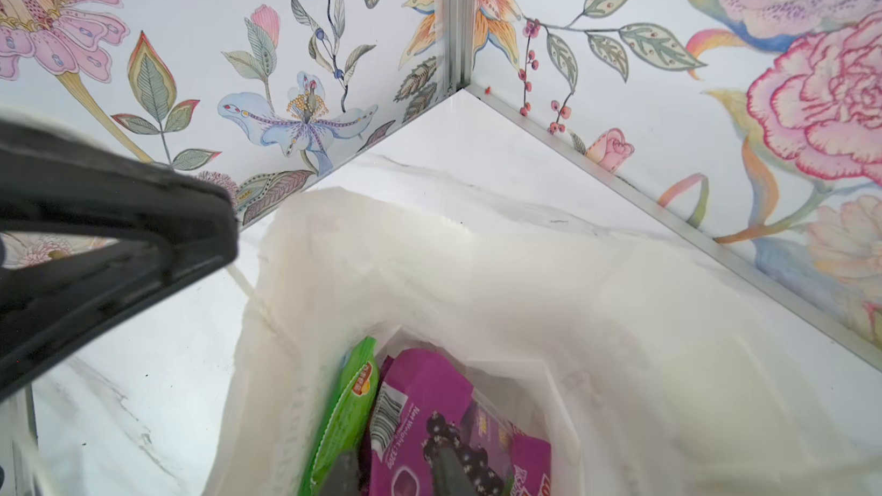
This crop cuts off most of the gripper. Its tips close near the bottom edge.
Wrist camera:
Input: In image terms, is the green packet @ <341, 405> left of the end effector?
Output: yes
Input: In gripper-forward terms, how far away is the green packet @ <341, 405> from the tips, in centimetres?
Output: 10.0cm
